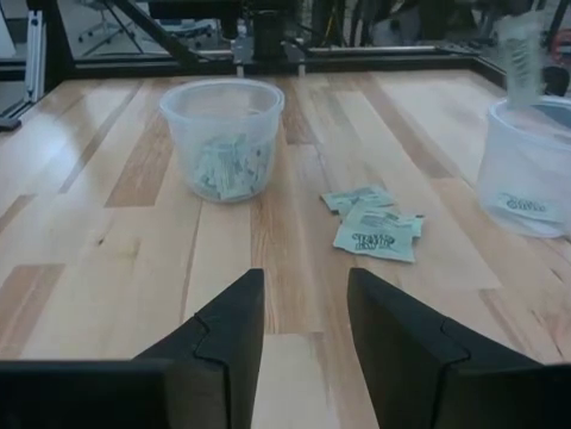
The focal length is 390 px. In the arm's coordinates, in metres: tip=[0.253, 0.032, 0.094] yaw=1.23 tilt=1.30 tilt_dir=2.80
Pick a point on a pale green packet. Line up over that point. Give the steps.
Pale green packet: pixel (534, 209)
Going straight down, the gripper lands: below the picture
Offset right in the picture ≈ 0.199 m
Offset up in the picture ≈ 0.170 m
Picture right, in the arm's axes = (cos(yaw), sin(yaw)) = (cos(1.23), sin(1.23)) = (0.334, 0.942)
Picture up, in the arm's axes = (-sin(yaw), cos(yaw)) = (-0.942, 0.334)
Move = offset right * picture right + offset up * picture up = 0.199 * (0.334, 0.942) + 0.170 * (-0.942, 0.334) = (-0.094, 0.244) m
New position = tip + move = (0.253, 0.032) + (-0.094, 0.244) = (0.159, 0.276) m
Distance to move = sqrt((-0.094)^2 + 0.244^2) = 0.261 m
Lined up before the move (within 0.02 m)? 0.261 >= 0.02, so no
